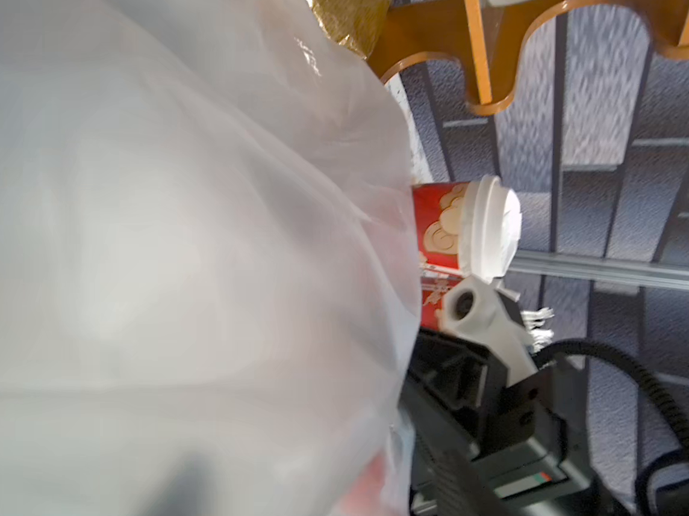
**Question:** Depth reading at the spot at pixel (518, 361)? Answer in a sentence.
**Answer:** The z-distance from the camera to the spot at pixel (518, 361) is 22.4 centimeters.

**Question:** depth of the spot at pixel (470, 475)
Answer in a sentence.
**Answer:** Measured from the camera, the spot at pixel (470, 475) is 8.7 centimeters away.

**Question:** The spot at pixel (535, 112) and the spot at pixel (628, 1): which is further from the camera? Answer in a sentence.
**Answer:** Of the spot at pixel (535, 112) and the spot at pixel (628, 1), the more remote from the camera is the spot at pixel (535, 112).

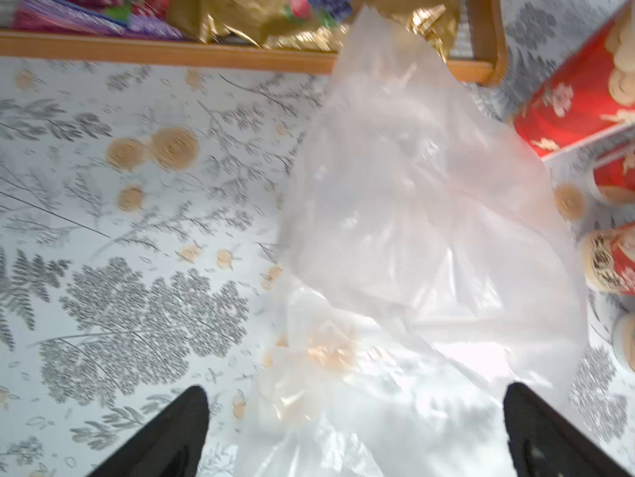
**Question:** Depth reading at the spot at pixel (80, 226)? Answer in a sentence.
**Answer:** The z-distance from the camera to the spot at pixel (80, 226) is 27.8 centimeters.

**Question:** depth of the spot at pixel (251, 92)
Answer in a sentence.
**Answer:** Measured from the camera, the spot at pixel (251, 92) is 30.1 centimeters away.

